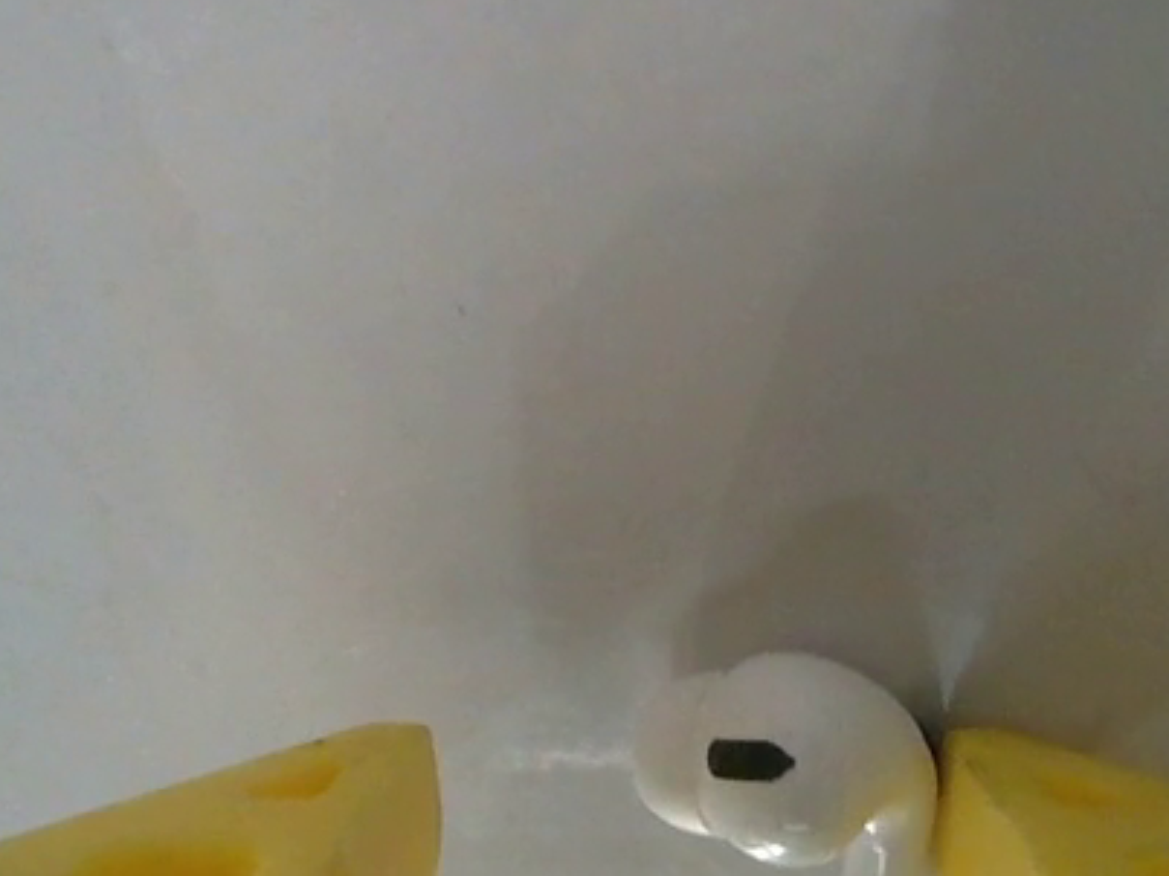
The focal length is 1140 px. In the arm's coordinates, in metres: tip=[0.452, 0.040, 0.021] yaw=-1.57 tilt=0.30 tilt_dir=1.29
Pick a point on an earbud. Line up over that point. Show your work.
Earbud: pixel (781, 755)
Going straight down, the gripper lands at: (686, 778)
Offset right in the picture ≈ 0.010 m
Offset up in the picture ≈ 0.011 m
Picture right, in the arm's axes = (cos(yaw), sin(yaw)) = (cos(-1.57), sin(-1.57)) = (0.001, -1.000)
Picture up, in the arm's axes = (-sin(yaw), cos(yaw)) = (1.000, 0.001)
Move = offset right × picture right + offset up × picture up = 0.010 × (0.001, -1.000) + 0.011 × (1.000, 0.001) = (0.011, -0.010) m
New position = tip + move = (0.452, 0.040) + (0.011, -0.010) = (0.463, 0.030) m
Length of the move = √(0.011² + (-0.010)²) = 0.015 m
Lined up before moving (within 0.02 m)? 0.015 < 0.02, so yes
